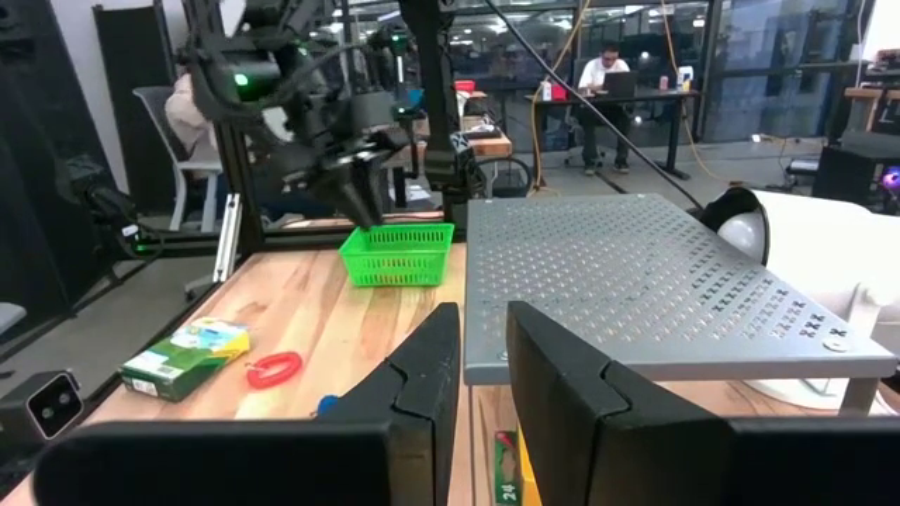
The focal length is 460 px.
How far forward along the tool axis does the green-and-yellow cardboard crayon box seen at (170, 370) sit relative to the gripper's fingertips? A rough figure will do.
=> About 10 inches.
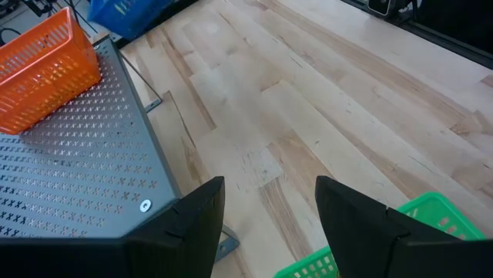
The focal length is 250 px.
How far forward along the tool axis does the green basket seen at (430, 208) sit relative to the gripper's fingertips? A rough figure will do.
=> About 3 inches.
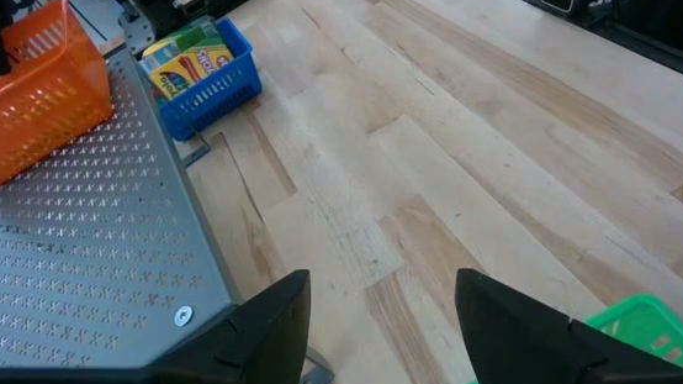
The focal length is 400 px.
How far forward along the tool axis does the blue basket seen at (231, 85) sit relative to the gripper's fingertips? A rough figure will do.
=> About 16 inches.
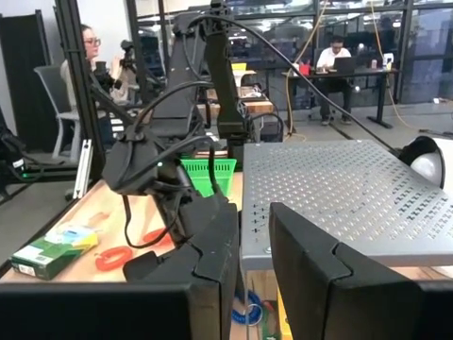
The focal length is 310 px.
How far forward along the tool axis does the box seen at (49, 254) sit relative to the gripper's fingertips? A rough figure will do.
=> About 11 inches.
